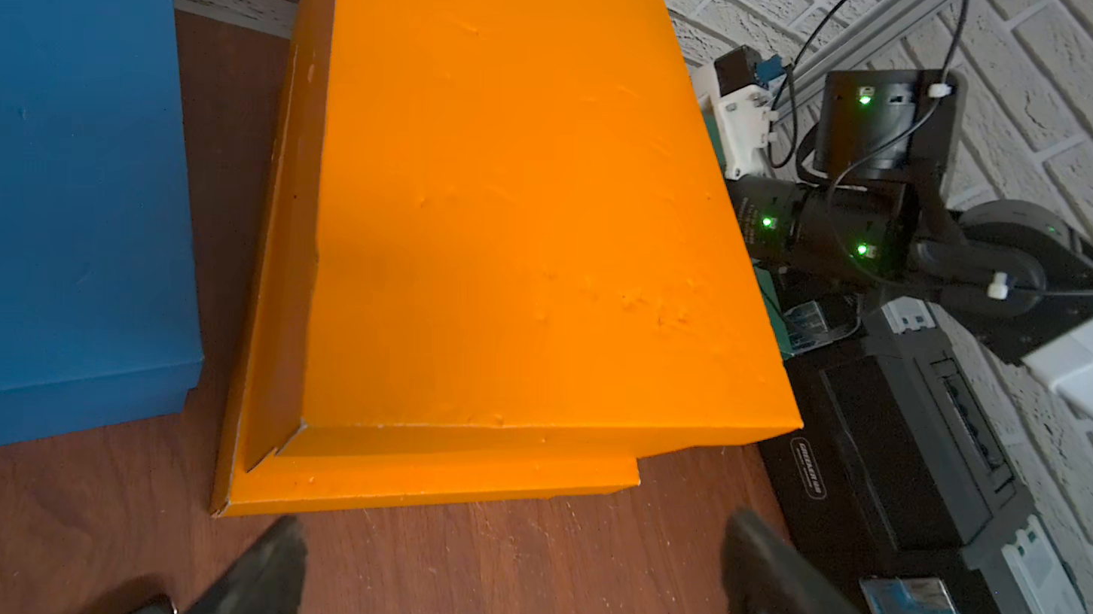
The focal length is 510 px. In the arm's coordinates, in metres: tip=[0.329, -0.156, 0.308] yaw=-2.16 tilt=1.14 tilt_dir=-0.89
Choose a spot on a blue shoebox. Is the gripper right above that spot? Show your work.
Blue shoebox: at (4, 299)
Going straight down, the gripper lands at: (398, 546)
Error right in the picture ≈ -0.137 m
Error up in the picture ≈ 0.086 m
Picture right, in the arm's axes = (cos(yaw), sin(yaw)) = (cos(-2.16), sin(-2.16)) = (-0.556, -0.831)
Picture up, in the arm's axes = (-sin(yaw), cos(yaw)) = (0.831, -0.556)
Move = error right × picture right + error up × picture up = -0.137 × (-0.556, -0.831) + 0.086 × (0.831, -0.556) = (0.148, 0.066) m
Goal = tip + move = (0.329, -0.156) + (0.148, 0.066) = (0.477, -0.090) m
Length of the move = √(0.148² + 0.066²) = 0.162 m
Lined up (within 0.02 m)? 0.162 ≥ 0.02, so no
